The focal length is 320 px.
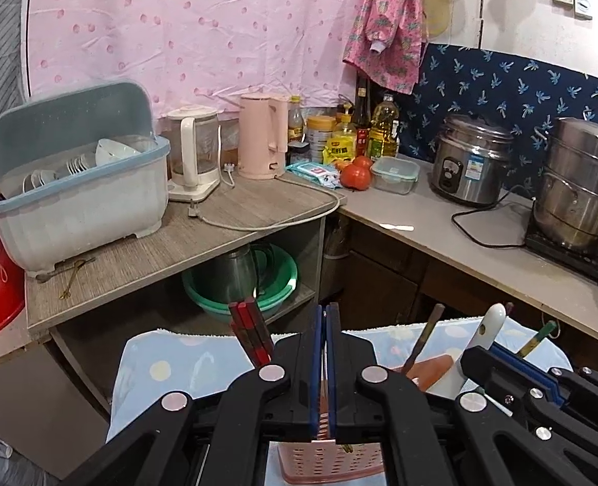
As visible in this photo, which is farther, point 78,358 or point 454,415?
point 78,358

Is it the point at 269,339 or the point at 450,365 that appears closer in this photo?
the point at 269,339

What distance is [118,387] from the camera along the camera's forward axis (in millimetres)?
380

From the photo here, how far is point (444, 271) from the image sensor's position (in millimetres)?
755

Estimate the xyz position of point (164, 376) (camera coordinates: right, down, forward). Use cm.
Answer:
(-19.6, 19.2, 39.8)

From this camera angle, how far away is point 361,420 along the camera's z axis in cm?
6.6

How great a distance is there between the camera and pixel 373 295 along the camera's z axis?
1037 millimetres

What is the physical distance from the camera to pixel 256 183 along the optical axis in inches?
34.78

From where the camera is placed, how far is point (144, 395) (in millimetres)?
365

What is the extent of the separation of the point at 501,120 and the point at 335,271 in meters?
0.826

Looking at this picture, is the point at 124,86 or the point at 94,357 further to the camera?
the point at 94,357

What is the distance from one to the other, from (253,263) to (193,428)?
0.817m

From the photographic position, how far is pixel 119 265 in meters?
0.531

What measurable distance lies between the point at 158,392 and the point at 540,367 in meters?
0.585

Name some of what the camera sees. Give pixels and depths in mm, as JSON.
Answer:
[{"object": "L-shaped counter", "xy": [242, 219], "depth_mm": 702}, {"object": "stacked steel steamer", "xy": [585, 183], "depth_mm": 498}, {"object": "blue-lidded dish rack", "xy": [77, 183], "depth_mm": 438}, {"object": "pink kettle", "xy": [265, 134], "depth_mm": 840}, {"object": "navy patterned backsplash", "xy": [555, 85], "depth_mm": 694}, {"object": "steel rice cooker", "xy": [470, 160], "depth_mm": 801}]

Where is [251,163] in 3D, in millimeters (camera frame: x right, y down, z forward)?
(-141, -229, 895)

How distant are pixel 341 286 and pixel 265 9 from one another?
989 millimetres

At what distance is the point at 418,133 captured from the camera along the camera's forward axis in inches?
48.32
